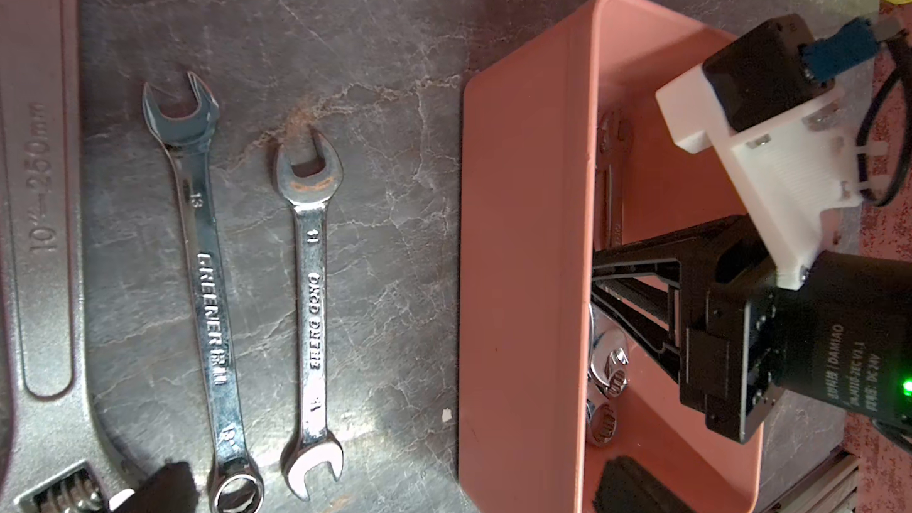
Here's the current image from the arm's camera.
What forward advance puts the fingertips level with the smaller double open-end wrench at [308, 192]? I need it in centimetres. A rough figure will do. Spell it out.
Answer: eleven centimetres
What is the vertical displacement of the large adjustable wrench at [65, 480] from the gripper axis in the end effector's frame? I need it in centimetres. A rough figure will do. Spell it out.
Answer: down four centimetres
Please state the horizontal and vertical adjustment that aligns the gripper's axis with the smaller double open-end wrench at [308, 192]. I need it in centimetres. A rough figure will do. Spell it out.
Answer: left four centimetres, up two centimetres
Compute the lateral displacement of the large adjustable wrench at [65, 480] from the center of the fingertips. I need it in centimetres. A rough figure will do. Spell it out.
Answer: left eleven centimetres
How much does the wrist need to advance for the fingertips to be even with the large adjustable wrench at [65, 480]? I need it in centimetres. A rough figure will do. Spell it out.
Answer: three centimetres
